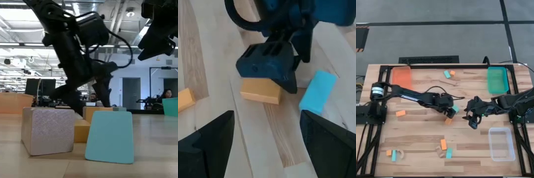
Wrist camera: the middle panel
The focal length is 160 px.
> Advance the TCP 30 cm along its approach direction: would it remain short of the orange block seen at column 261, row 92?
no
